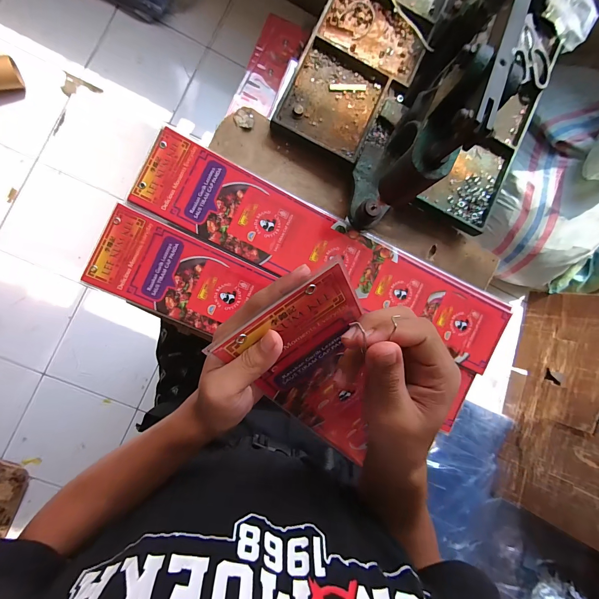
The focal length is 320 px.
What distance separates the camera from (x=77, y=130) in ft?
3.726

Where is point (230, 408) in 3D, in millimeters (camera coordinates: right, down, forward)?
(-49, 76, 222)

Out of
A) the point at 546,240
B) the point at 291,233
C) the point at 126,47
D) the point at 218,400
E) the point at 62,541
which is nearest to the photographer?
the point at 218,400

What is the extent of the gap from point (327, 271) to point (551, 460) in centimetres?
146.8

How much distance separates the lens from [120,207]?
0.411 metres

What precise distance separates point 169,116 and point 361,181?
1.068 m

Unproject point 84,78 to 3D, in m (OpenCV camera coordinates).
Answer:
(-0.778, -0.800, 1.141)

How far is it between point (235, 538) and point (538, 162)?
4.243 feet

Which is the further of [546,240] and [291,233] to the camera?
[546,240]

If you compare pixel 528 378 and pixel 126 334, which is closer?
pixel 126 334

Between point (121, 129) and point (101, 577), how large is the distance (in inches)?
52.64

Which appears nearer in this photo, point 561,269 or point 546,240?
point 546,240

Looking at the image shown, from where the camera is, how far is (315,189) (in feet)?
1.564

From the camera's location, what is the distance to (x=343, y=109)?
46.8cm

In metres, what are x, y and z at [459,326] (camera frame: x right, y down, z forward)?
(0.249, 0.042, 0.492)

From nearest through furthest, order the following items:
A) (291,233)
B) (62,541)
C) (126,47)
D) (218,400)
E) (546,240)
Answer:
(218,400) → (62,541) → (291,233) → (546,240) → (126,47)

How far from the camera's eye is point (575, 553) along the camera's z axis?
1265 millimetres

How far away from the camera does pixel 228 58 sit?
123.8cm

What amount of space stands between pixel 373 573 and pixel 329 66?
589 mm

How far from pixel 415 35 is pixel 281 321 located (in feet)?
1.736

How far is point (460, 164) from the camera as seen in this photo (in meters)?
0.496

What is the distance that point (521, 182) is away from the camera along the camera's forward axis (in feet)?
3.363

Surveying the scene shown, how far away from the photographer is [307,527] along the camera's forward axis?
23.5 cm
